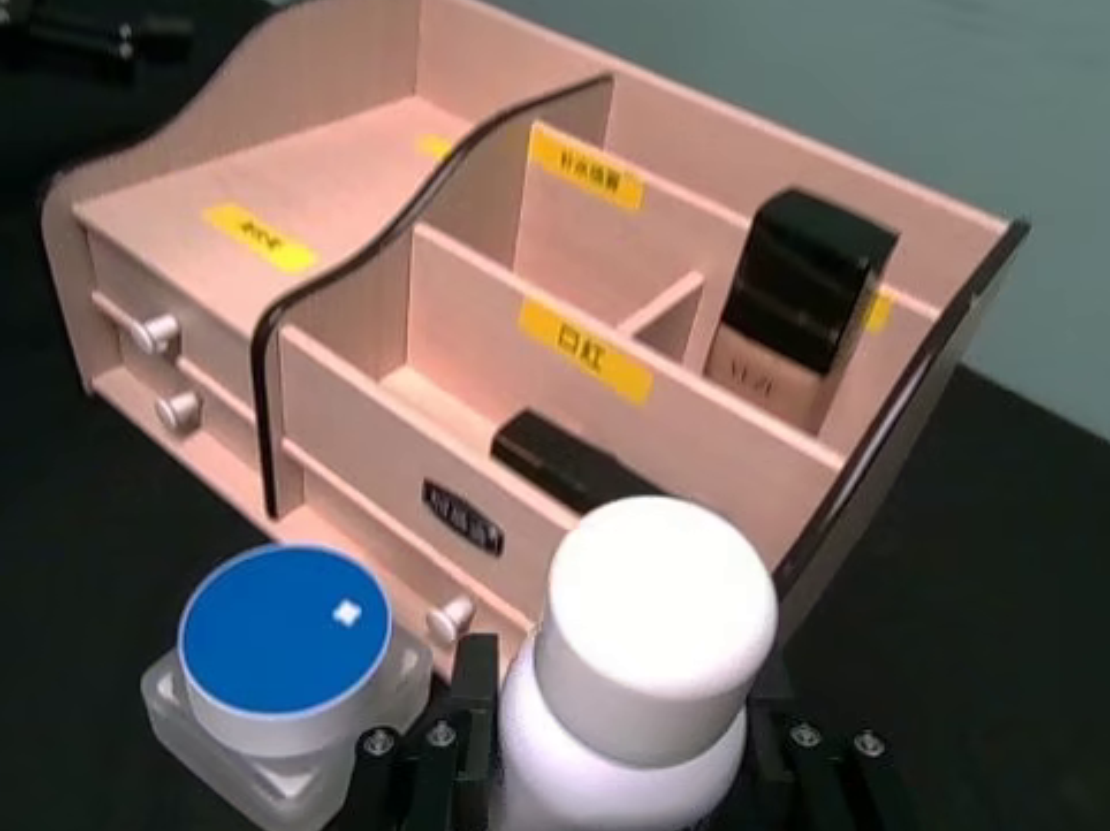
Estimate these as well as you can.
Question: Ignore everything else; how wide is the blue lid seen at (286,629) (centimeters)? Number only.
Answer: 5.3

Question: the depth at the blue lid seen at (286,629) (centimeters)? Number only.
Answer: 23.6

